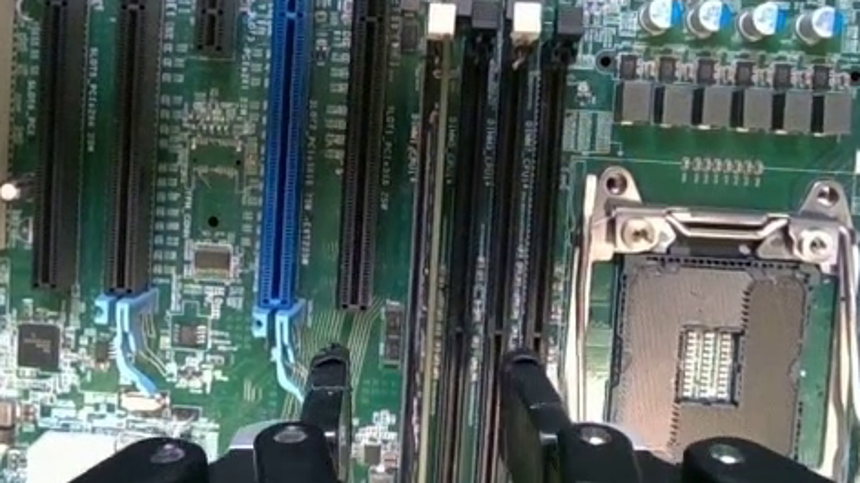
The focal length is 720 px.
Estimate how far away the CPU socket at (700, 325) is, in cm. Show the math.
Actual size: about 7.5 cm
Endpoints: (568, 317), (857, 335)
Size in pixels = sqrt((857 - 568)^2 + (335 - 317)^2) = 290 px
Depth = focal length * actual size / size in pixels = 720 * 7.5 / 290 = 18.6 cm
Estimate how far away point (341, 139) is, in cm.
19.2
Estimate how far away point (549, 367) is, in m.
0.190
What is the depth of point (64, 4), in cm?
18.5
